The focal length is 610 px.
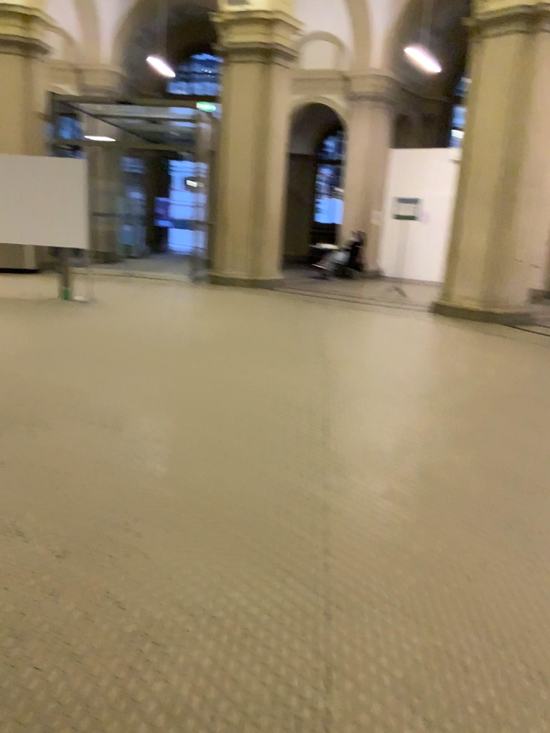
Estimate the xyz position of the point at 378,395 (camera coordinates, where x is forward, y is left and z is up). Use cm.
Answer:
(480, -82, -29)

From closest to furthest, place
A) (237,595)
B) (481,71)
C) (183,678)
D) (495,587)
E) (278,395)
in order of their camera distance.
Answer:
(183,678) → (237,595) → (495,587) → (481,71) → (278,395)

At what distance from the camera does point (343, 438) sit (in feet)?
12.7

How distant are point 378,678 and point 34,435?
8.22 ft

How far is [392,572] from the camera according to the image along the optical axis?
2.40m

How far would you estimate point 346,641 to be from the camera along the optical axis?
78.7 inches

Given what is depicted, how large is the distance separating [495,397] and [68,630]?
386 centimetres

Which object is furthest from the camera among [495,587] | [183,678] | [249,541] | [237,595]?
[249,541]

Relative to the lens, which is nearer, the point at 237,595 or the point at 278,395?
the point at 237,595

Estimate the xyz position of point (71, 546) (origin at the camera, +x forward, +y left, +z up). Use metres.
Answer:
(2.45, 0.81, -0.76)

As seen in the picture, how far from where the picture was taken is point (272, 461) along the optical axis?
136 inches

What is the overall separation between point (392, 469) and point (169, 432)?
4.53 feet

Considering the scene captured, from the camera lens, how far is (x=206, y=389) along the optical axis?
4.72 meters

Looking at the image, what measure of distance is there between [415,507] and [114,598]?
1504mm

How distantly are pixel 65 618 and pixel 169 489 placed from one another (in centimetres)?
103

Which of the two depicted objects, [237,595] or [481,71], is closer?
[237,595]

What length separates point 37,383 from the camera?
14.9ft

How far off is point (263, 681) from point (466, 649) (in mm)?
689

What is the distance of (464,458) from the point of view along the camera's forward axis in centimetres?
364

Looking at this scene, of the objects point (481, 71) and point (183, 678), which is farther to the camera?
point (481, 71)

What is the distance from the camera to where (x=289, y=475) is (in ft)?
10.7

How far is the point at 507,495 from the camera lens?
10.4 feet

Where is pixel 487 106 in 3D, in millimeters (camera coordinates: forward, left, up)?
(3168, -1107, 1312)
